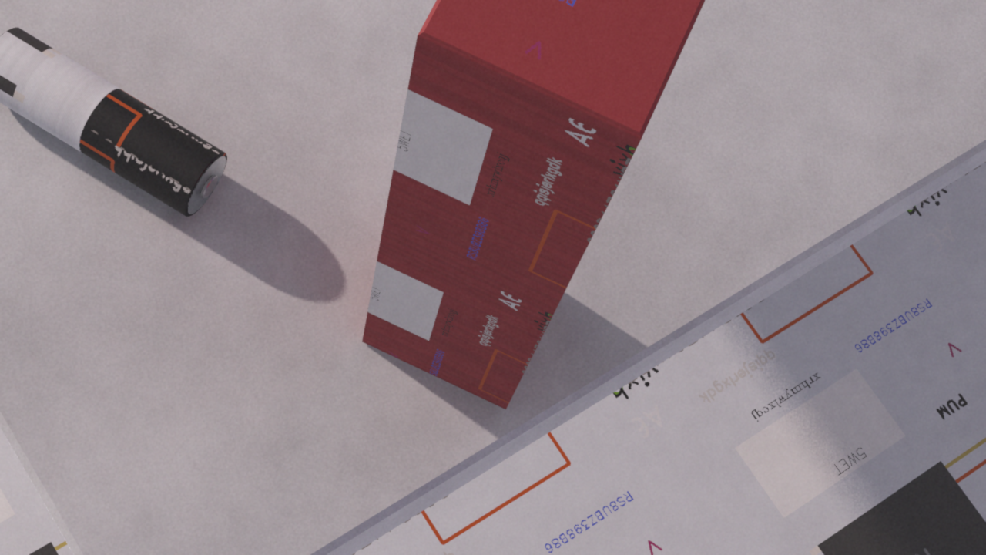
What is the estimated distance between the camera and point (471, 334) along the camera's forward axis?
415 mm

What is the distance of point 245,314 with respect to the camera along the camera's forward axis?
1.497ft

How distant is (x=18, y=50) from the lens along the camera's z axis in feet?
1.485

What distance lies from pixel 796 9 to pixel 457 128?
0.229 meters

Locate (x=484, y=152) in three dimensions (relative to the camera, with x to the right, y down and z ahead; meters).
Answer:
(-0.002, -0.025, 0.324)

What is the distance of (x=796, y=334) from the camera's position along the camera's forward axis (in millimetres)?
1246

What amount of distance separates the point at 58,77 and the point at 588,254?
0.158m

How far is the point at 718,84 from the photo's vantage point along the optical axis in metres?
0.502

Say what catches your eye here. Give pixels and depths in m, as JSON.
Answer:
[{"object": "battery", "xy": [107, 123], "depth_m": 0.449}]

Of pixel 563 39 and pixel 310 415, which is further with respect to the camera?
pixel 310 415

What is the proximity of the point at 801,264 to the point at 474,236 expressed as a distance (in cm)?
16.4

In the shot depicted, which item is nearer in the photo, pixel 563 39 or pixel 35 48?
pixel 563 39

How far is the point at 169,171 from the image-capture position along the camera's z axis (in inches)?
17.61

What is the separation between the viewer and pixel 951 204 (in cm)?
130.4

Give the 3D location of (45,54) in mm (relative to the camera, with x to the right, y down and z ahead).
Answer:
(-125, -62, 455)

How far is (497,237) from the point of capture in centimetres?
35.6

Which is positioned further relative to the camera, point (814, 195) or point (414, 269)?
point (814, 195)

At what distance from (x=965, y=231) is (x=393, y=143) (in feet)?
2.989
